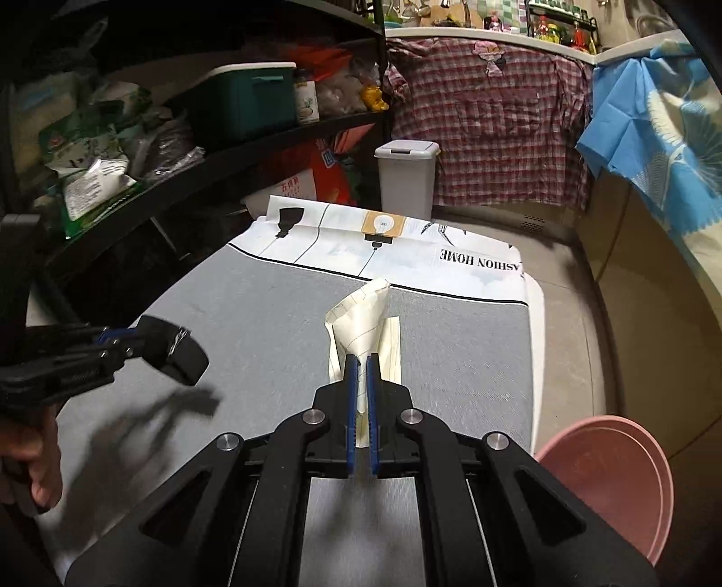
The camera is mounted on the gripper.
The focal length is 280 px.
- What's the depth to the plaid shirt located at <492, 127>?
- approx. 78.6 cm
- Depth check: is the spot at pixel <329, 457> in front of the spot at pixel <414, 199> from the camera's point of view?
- yes
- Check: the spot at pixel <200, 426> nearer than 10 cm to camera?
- no
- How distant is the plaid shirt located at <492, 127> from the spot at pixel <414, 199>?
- approx. 42.0 cm
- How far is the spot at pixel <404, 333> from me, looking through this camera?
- approx. 26.6 cm
